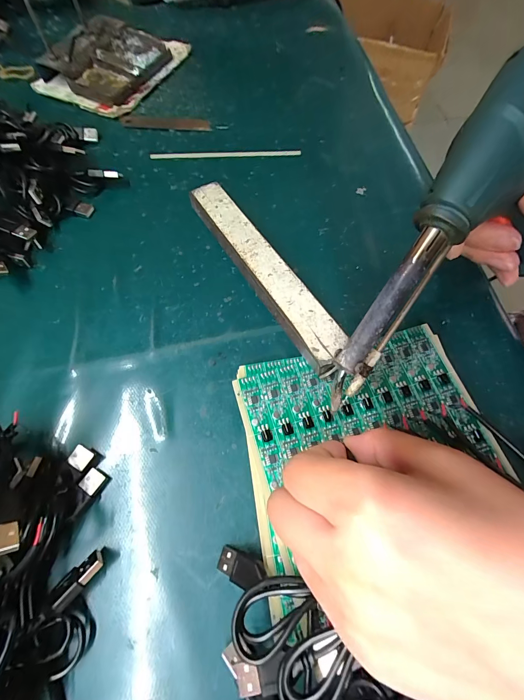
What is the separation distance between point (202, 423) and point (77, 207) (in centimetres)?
22.9

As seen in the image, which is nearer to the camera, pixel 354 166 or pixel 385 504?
pixel 385 504

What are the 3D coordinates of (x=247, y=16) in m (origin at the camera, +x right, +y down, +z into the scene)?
(-0.020, -0.448, 0.423)

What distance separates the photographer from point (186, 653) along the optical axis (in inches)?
6.51

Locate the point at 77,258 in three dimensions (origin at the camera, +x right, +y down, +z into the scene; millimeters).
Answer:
(-157, -78, 268)

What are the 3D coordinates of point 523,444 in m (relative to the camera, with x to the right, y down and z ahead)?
(0.169, 0.061, 0.203)

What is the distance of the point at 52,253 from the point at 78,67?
241 millimetres

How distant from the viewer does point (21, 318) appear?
0.811 ft

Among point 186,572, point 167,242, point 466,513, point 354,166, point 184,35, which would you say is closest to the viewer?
point 466,513

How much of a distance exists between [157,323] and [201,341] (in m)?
0.039

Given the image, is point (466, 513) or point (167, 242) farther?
point (167, 242)

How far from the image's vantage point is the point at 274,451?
0.188 meters

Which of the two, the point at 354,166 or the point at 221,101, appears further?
the point at 221,101

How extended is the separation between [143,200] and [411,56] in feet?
3.457

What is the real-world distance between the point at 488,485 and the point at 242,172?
12.29 inches

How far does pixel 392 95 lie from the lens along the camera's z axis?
3.041 ft

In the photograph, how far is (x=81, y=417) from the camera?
0.215 meters

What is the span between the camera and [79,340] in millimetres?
237

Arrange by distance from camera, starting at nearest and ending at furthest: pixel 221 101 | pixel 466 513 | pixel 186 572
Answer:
pixel 466 513, pixel 186 572, pixel 221 101

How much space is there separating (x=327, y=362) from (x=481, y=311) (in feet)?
0.484

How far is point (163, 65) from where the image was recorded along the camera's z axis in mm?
370

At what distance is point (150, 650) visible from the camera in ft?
0.546

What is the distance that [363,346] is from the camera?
0.538ft
